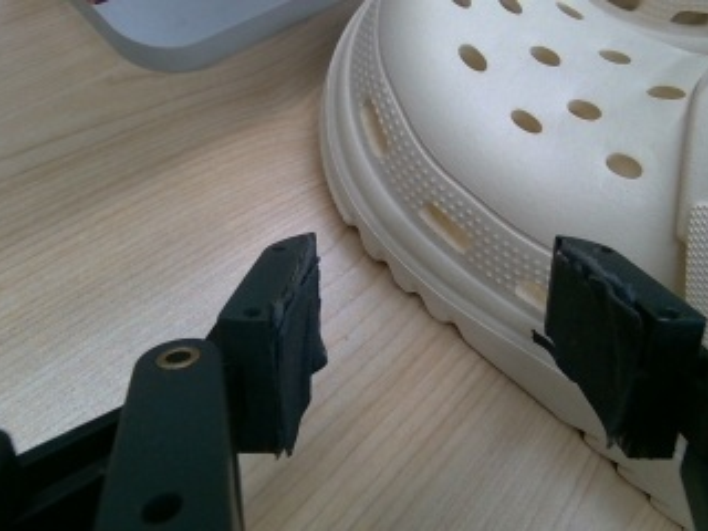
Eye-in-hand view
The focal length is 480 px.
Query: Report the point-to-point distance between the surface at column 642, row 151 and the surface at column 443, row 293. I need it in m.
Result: 0.070 m
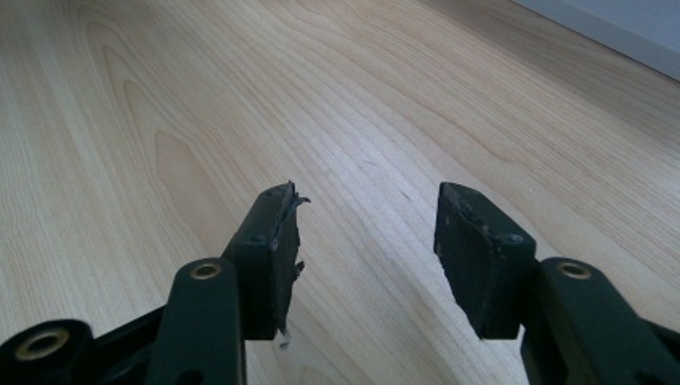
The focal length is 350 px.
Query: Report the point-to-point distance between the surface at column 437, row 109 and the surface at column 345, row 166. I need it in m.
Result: 0.057 m
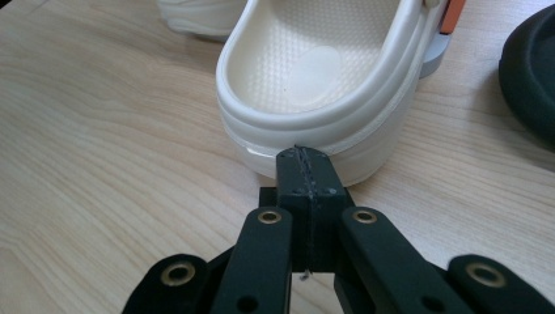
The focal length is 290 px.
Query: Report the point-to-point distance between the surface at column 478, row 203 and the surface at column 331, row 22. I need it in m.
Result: 0.113 m
